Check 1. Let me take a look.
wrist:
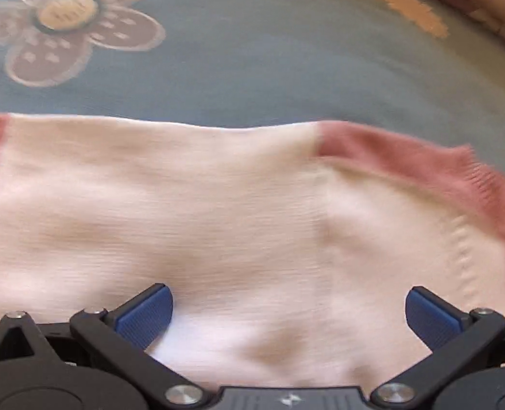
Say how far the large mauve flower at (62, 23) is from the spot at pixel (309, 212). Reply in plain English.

Best guess: 232 mm.

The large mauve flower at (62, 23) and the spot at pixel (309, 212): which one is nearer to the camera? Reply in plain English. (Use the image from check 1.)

Closer: the spot at pixel (309, 212)

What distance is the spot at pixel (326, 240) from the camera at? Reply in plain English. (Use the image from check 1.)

I'd estimate 173 mm.

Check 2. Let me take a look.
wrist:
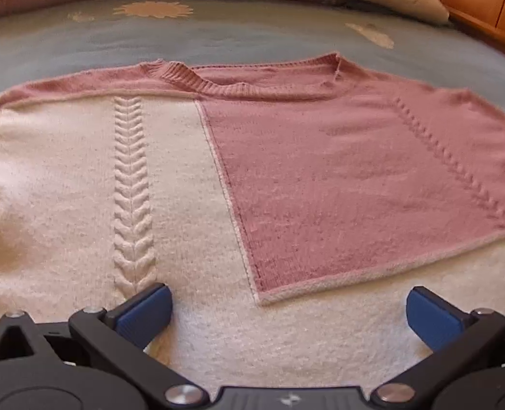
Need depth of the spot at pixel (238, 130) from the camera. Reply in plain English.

Around 249 mm.

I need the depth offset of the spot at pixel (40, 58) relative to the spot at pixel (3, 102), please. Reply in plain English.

Depth difference is 111 mm.

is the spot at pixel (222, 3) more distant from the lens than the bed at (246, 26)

Yes

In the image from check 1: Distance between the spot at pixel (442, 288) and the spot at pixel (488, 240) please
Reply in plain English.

Looks like 73 mm.

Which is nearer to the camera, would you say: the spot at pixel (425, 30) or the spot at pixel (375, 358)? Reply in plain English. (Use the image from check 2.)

Looks like the spot at pixel (375, 358).

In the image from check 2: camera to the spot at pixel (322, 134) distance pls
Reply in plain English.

I'd say 257 mm.

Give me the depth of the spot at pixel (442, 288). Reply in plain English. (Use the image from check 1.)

It's 186 mm away.

